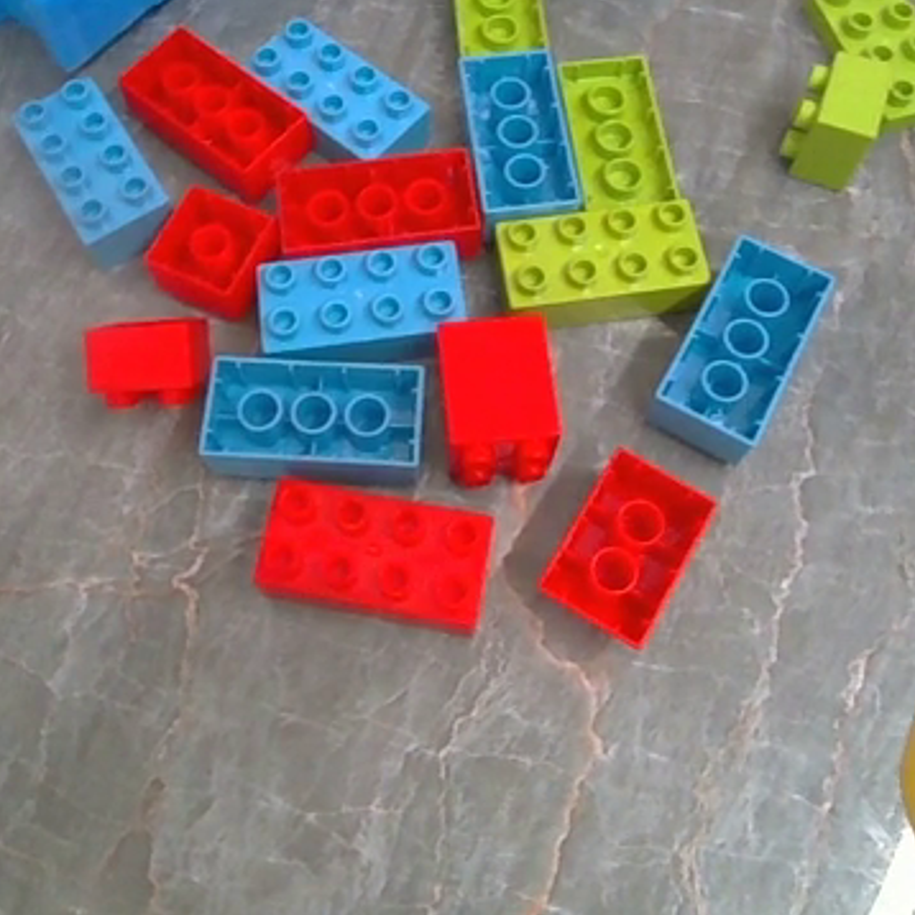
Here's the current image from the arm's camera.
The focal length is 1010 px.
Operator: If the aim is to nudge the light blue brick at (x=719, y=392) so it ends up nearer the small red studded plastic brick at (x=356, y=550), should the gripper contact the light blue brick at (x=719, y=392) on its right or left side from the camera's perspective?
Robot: right
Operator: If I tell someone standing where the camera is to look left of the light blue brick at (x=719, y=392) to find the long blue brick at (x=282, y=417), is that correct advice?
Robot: yes
